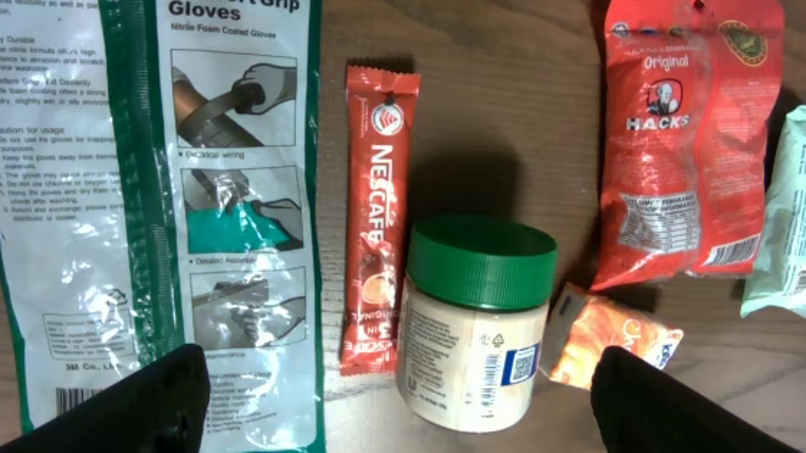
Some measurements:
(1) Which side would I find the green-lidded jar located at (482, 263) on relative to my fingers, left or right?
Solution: Pretty sure it's right.
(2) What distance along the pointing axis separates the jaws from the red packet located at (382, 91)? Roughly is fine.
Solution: Roughly 0.14 metres ahead of the tips.
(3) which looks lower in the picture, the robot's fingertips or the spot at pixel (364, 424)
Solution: The spot at pixel (364, 424) is lower in the picture.
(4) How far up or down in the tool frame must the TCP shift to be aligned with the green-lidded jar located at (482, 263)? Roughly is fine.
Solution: Shift 0.03 metres down.
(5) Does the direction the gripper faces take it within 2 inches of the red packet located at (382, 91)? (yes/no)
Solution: Yes.
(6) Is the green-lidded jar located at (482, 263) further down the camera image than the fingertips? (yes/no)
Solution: No.
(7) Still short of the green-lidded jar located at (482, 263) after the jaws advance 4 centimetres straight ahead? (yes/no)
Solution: Yes.
